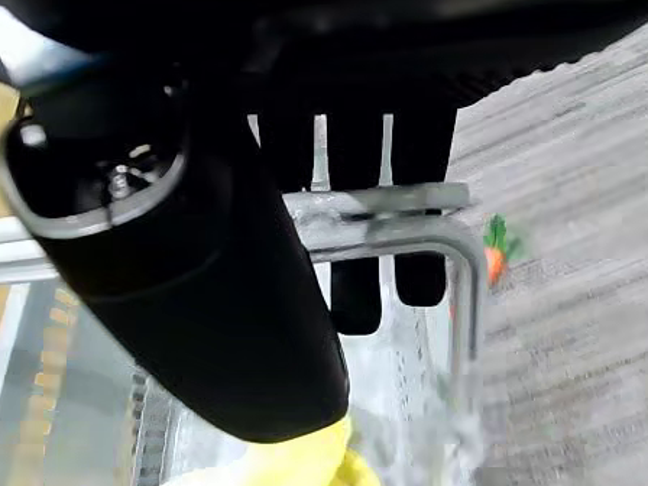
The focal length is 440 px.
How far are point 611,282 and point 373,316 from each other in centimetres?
64.3

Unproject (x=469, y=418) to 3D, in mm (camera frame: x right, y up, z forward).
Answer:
(62, -76, 187)

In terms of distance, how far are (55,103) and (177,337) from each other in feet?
0.12

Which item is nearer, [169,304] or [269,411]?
[169,304]

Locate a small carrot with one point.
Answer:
(493, 250)

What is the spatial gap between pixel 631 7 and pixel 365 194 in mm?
54

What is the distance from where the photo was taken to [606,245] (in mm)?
671

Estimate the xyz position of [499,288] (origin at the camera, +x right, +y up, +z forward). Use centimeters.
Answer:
(27.3, -7.1, 68.3)

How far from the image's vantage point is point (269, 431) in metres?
0.09

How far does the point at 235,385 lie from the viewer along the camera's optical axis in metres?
0.07

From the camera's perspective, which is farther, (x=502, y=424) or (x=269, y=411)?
(x=502, y=424)

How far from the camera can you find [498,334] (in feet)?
2.11

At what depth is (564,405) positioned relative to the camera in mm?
566

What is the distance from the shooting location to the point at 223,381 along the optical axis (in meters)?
0.07

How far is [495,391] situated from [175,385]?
612 millimetres

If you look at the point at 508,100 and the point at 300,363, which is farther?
the point at 508,100

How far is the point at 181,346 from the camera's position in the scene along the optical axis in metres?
0.07

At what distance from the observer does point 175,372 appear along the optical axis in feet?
0.24
